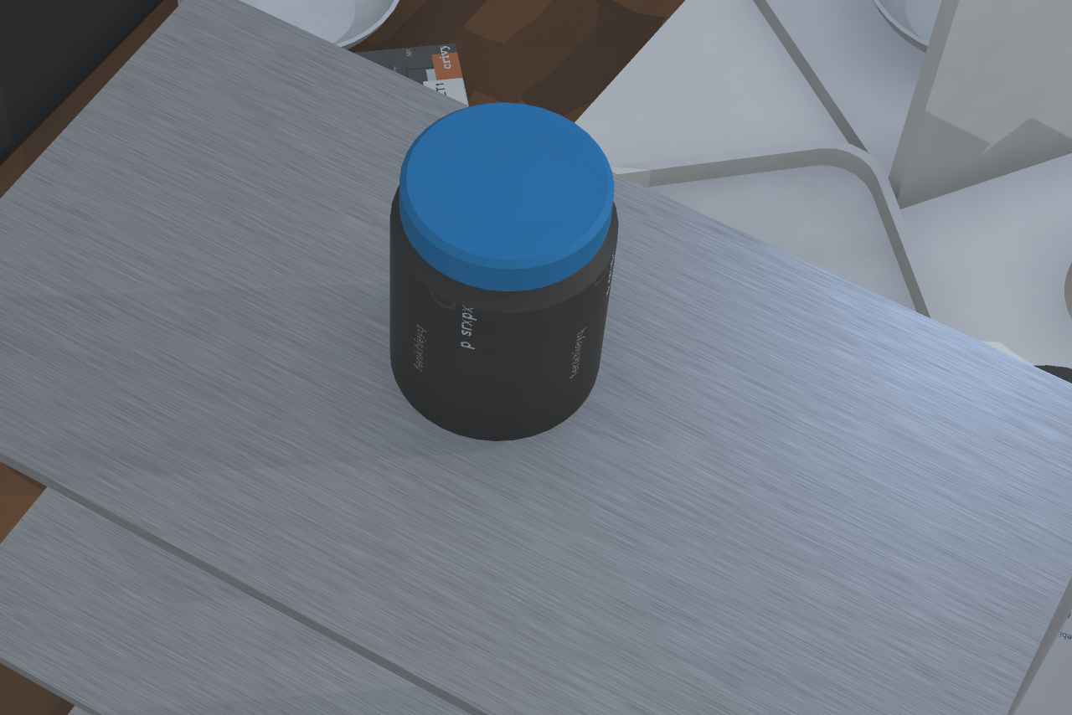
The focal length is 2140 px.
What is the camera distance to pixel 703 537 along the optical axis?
0.692 m

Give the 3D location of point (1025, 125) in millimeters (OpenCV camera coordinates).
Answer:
(282, -134, 1231)

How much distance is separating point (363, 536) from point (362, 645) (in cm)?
3.9

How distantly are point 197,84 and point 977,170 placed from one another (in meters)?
0.598

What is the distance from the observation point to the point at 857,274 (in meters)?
1.215

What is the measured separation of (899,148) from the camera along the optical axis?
3.986 feet

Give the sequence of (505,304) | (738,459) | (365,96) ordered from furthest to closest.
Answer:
(365,96) → (738,459) → (505,304)

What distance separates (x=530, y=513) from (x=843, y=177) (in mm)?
611

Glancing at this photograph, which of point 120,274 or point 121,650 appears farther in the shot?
point 121,650

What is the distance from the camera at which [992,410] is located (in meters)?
0.727

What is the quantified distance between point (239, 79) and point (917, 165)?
53.5 centimetres

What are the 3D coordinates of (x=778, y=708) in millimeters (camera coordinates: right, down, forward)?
(75, 108, 659)

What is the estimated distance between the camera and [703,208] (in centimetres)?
123.6

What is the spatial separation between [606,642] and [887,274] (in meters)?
0.591

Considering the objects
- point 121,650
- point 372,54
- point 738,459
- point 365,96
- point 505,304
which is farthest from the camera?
point 372,54

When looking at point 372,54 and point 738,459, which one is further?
point 372,54

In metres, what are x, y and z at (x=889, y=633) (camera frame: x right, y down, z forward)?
(0.112, 0.087, 0.676)

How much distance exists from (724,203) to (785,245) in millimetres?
45

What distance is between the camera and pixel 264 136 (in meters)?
0.778

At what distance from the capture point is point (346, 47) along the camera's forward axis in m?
1.255

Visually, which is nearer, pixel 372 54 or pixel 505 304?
pixel 505 304

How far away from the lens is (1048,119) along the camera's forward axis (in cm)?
123.7

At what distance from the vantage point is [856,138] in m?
1.263
